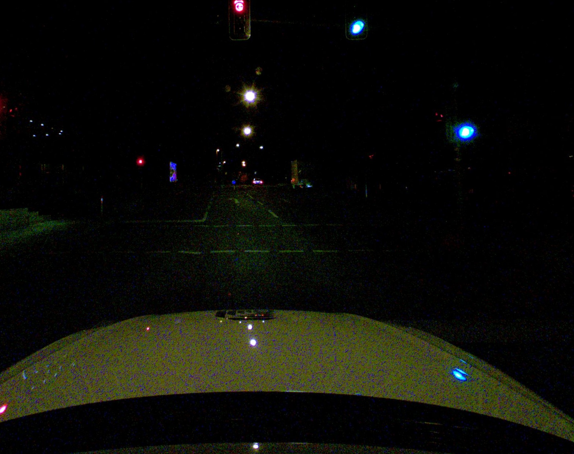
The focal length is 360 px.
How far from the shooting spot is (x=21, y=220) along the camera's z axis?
993 cm

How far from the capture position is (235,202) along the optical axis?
822 inches

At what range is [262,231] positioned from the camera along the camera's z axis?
10217mm

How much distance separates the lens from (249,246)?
7957mm

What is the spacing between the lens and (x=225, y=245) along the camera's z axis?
319 inches

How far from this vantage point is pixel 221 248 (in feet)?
25.0

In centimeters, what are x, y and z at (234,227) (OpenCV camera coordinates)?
(-161, 4, 1081)

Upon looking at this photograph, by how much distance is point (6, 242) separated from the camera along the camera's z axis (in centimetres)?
774

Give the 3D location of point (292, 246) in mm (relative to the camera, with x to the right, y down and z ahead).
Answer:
(81, 412, 8032)

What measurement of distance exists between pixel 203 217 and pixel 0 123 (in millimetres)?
7475

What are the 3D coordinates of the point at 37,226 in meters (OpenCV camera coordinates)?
(-7.59, 0.04, 10.14)

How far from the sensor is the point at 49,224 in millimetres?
10565

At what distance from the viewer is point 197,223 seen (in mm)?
11789
